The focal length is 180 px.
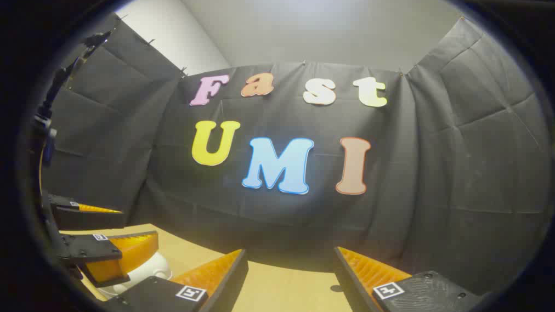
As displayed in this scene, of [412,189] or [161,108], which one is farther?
[161,108]

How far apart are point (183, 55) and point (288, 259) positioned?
2695 millimetres

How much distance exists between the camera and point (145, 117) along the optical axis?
1.03 m

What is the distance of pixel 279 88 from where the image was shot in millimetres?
971

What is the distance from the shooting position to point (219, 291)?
0.07m

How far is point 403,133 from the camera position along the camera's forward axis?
2.260ft

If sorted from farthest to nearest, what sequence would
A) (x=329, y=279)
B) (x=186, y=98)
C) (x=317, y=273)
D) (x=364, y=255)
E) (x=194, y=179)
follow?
(x=186, y=98)
(x=194, y=179)
(x=364, y=255)
(x=317, y=273)
(x=329, y=279)

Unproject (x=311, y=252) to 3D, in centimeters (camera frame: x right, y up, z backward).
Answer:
(14.2, -46.7, -63.1)

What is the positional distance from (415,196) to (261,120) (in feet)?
2.88

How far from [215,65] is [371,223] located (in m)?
3.00

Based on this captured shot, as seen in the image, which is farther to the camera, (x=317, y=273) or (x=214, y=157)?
(x=214, y=157)

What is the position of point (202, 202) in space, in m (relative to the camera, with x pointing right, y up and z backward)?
(-0.402, -0.269, -0.829)

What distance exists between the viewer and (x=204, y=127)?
991 mm

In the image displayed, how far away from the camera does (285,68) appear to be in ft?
3.39

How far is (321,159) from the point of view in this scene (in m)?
0.76

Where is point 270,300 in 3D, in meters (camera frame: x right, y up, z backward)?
(-0.032, -0.460, -0.329)

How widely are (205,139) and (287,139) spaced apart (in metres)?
0.48

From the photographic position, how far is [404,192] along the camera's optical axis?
1.985 ft

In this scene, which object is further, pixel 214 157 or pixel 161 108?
pixel 161 108

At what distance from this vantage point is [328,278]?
47.7 centimetres

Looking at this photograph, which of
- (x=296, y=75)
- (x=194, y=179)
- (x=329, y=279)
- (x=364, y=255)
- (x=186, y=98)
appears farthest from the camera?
(x=186, y=98)

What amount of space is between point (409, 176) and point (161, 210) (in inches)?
54.82

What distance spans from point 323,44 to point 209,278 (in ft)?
8.87
